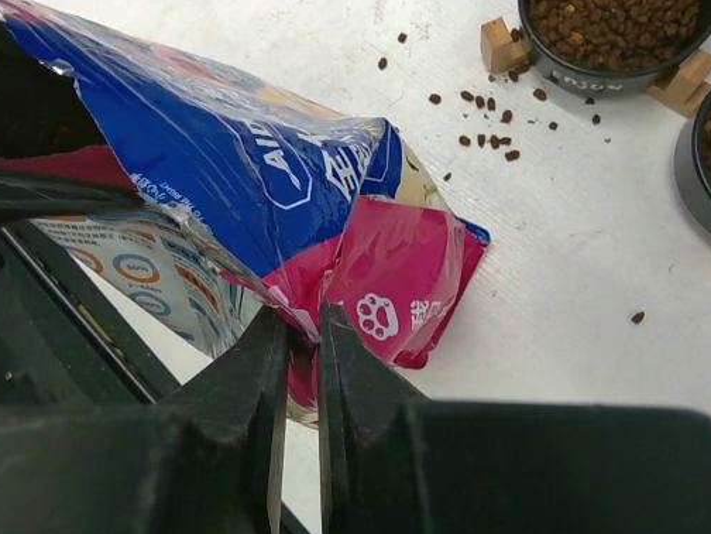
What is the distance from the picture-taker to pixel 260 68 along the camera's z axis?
1.551ft

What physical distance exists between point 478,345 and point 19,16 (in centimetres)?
34.5

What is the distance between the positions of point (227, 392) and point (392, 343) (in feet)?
0.447

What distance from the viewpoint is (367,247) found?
0.214 metres

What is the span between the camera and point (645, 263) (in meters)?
0.390

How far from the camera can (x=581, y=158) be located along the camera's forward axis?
16.03 inches

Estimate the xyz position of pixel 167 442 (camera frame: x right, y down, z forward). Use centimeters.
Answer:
(-1.2, 1.1, 3.4)

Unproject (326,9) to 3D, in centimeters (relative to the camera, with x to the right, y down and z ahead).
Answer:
(-2.5, -22.1, 46.7)

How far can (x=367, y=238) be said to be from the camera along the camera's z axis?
215mm

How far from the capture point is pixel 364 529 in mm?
56

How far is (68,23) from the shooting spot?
15.2 cm

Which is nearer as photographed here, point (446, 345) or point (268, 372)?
point (268, 372)

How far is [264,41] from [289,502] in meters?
0.381

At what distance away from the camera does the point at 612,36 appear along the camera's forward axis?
14.47 inches

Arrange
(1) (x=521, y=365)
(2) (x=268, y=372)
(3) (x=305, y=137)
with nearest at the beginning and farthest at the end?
(2) (x=268, y=372) → (3) (x=305, y=137) → (1) (x=521, y=365)

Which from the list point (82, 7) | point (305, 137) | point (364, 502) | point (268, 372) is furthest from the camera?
point (82, 7)

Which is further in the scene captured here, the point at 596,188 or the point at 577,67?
the point at 596,188

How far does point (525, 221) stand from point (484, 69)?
12.3 cm

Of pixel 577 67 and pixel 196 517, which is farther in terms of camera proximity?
pixel 577 67

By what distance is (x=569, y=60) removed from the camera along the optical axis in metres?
0.376

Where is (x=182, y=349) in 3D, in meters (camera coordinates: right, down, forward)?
(-0.144, 0.069, 0.457)

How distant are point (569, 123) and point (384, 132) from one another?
21.4 cm

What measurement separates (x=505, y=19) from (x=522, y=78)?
0.170 feet
